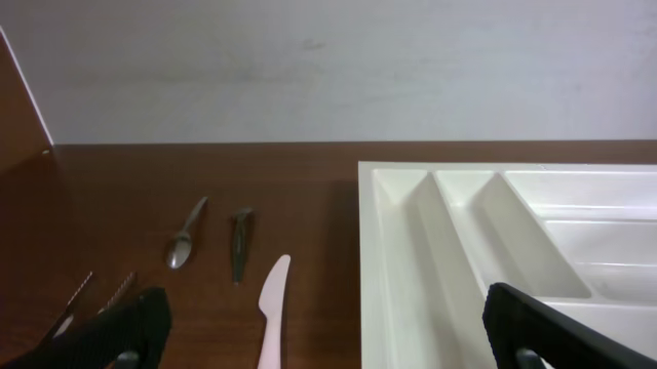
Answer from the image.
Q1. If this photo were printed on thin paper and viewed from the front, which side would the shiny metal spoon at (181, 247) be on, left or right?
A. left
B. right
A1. A. left

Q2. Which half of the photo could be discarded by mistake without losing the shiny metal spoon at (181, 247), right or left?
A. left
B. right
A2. B. right

